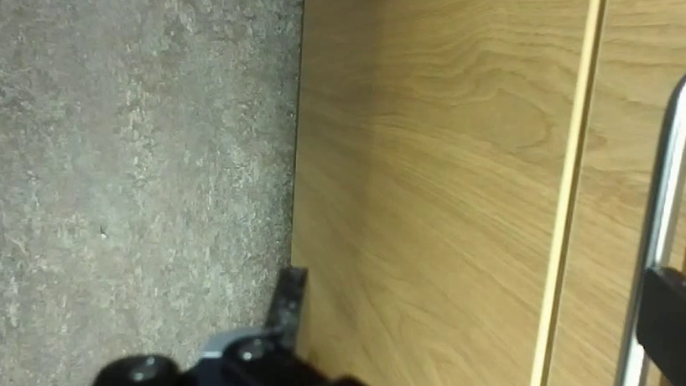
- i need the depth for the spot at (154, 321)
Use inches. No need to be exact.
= 36
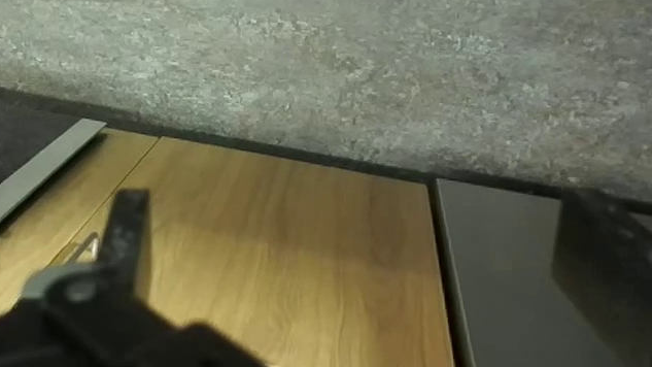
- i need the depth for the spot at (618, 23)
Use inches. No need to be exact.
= 51
